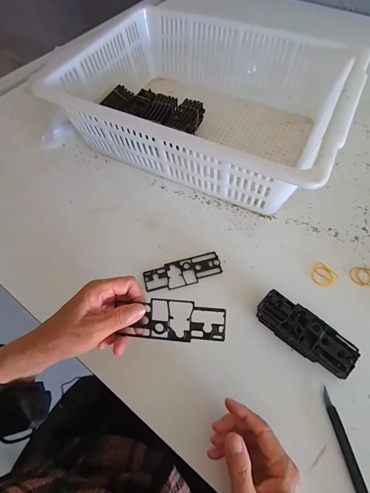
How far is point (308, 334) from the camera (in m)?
0.324
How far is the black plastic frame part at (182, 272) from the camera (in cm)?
40.5
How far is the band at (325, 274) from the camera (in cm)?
39.6
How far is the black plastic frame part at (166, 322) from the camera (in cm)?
27.6
